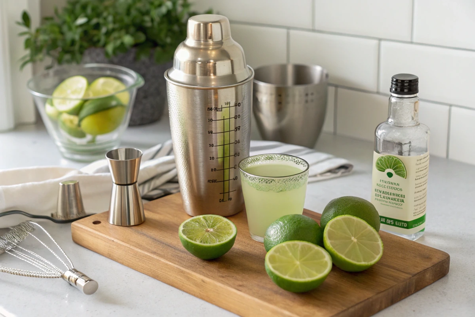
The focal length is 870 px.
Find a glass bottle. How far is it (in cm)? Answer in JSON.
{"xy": [402, 162], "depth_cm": 93.0}
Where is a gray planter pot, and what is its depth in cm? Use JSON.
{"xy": [149, 89], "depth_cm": 134.3}
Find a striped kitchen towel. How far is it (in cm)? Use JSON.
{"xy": [168, 179], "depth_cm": 111.2}
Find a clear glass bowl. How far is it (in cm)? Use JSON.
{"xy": [85, 140], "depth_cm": 122.4}
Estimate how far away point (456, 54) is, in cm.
114.4
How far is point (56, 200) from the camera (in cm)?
104.1
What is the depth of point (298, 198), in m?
0.944
